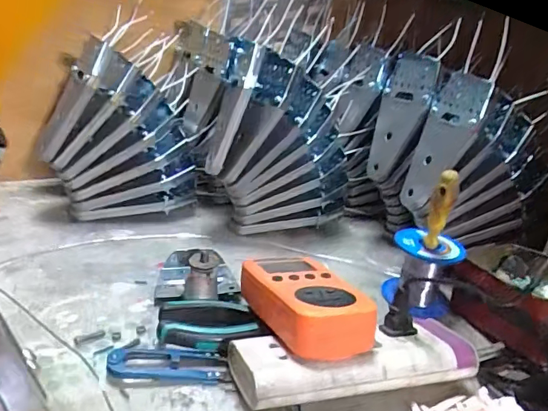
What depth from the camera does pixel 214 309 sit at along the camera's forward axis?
38.6cm

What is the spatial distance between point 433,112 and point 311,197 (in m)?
0.16

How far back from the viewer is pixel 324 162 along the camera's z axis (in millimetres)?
537

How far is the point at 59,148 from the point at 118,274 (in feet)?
0.56

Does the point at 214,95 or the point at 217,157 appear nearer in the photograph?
the point at 217,157

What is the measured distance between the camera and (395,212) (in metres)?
0.57

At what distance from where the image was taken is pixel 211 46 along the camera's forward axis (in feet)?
1.91

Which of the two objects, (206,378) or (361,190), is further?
(361,190)

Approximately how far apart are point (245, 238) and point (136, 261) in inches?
5.16

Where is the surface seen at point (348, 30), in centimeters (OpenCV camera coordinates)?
(10.5, -24.7, 68.2)

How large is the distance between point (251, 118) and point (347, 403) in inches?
11.31

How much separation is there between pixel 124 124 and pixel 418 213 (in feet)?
1.06

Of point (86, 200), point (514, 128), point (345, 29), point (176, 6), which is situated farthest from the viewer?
point (345, 29)

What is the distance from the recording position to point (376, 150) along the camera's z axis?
22.08 inches

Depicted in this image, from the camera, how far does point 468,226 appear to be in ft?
1.66

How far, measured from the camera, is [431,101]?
508 mm

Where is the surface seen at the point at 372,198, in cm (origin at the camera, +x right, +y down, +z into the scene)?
(12.8, -0.9, 62.9)

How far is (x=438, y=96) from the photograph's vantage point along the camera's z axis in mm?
506

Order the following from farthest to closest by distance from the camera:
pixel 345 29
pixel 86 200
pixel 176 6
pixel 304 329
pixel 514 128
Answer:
pixel 345 29 > pixel 176 6 > pixel 86 200 > pixel 514 128 > pixel 304 329

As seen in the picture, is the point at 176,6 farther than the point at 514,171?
Yes

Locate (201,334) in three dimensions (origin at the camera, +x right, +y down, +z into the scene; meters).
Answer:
(-0.054, 0.096, 0.357)

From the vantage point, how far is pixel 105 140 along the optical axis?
0.52m

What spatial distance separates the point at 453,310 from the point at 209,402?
258mm
